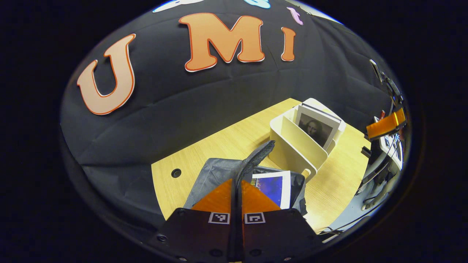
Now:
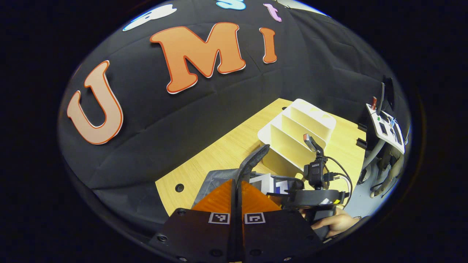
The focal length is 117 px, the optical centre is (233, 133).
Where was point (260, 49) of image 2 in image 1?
[279, 46]
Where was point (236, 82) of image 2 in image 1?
[253, 72]
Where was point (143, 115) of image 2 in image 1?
[155, 89]
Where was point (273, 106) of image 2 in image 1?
[283, 104]
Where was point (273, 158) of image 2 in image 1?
[281, 149]
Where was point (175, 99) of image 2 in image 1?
[191, 78]
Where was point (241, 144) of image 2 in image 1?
[248, 135]
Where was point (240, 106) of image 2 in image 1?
[252, 97]
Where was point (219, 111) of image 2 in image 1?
[231, 98]
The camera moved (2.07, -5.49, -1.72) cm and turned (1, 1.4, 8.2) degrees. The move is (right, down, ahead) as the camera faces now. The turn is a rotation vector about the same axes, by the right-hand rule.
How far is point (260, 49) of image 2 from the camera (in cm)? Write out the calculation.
Match in image 1: (279, 46)
Lens distortion: too large to triangulate
Estimated depth ≈ 46.3 cm
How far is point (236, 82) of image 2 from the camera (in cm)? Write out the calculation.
Match in image 1: (253, 72)
Lens distortion: too large to triangulate
Estimated depth ≈ 52.4 cm
